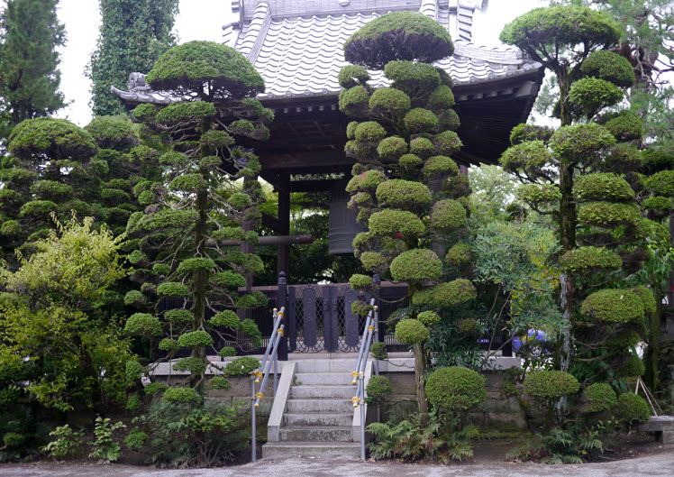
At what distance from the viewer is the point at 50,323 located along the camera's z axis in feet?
22.1

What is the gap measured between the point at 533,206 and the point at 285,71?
17.0ft

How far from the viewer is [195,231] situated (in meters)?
7.07

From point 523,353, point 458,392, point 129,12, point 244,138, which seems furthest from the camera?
point 129,12

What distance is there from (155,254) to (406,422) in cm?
462

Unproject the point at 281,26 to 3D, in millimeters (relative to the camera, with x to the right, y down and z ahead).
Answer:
(-1115, -4261, 11781)

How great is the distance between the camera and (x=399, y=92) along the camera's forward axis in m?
6.64

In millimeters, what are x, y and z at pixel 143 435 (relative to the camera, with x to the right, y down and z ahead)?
(-2134, 2179, 6465)

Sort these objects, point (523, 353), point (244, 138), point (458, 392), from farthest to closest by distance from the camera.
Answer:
point (244, 138) → point (523, 353) → point (458, 392)

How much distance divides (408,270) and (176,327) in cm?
295

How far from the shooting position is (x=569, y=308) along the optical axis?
21.2 feet

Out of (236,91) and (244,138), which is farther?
(244,138)

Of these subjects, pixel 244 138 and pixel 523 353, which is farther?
pixel 244 138

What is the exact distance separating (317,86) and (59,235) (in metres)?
4.23

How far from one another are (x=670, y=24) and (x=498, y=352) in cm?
591

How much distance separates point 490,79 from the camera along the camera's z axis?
25.1 ft

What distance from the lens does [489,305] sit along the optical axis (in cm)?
700

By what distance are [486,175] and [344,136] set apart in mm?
17738

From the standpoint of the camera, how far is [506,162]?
20.8ft

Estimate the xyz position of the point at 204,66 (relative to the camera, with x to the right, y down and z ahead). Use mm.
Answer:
(-1510, -1968, 6695)

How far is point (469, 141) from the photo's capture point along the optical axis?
32.1 ft

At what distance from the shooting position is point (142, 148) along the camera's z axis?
697 cm

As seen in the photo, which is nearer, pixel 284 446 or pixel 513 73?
pixel 284 446
